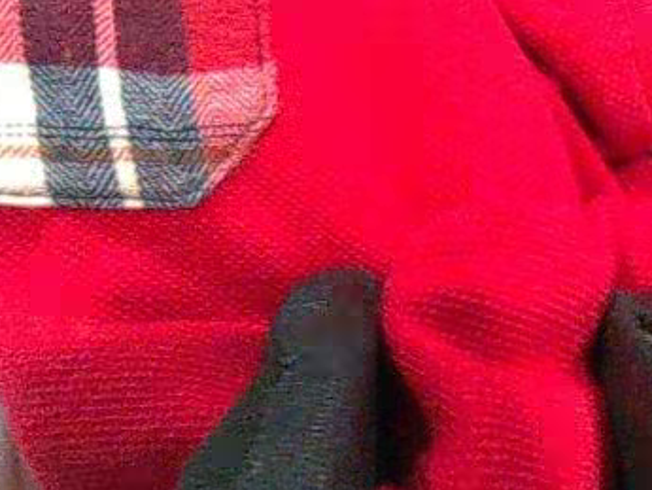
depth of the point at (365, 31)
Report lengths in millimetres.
111 mm
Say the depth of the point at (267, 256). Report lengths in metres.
0.102 m
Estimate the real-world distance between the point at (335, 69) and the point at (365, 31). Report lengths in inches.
0.3 in
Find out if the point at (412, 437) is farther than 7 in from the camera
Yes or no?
No
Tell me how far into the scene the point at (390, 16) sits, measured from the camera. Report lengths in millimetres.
110 mm
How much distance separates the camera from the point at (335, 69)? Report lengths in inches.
4.4 in
